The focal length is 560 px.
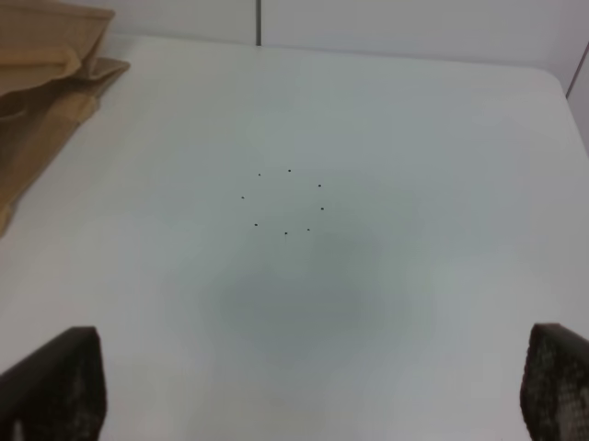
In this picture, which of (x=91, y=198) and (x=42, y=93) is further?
(x=42, y=93)

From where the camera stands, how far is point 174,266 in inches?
18.63

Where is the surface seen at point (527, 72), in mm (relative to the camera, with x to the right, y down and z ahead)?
(282, -182, 690)

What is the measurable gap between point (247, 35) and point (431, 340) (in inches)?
18.08

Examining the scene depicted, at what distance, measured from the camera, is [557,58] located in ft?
2.293

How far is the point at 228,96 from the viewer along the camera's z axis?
0.634 meters

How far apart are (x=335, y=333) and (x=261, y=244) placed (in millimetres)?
107

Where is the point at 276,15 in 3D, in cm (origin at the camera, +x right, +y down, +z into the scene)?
(-2.4, -25.2, 68.8)

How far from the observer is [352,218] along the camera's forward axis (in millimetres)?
518

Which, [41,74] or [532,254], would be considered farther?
[41,74]

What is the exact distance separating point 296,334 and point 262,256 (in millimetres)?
82

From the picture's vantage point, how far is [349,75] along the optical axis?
2.205 ft

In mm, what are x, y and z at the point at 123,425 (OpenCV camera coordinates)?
(-116, 138, 380)

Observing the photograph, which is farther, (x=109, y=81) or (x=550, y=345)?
(x=109, y=81)

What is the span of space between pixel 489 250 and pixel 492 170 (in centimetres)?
10.8

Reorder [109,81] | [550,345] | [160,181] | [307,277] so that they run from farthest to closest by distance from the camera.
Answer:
1. [109,81]
2. [160,181]
3. [307,277]
4. [550,345]

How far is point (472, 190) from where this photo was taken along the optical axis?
54.7 cm

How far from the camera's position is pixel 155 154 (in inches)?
22.28

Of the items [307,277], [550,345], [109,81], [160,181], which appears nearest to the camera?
[550,345]

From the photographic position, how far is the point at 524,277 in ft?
1.573

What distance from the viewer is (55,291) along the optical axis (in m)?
0.452

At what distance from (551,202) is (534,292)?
0.376 ft

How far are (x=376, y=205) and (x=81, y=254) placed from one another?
10.51 inches
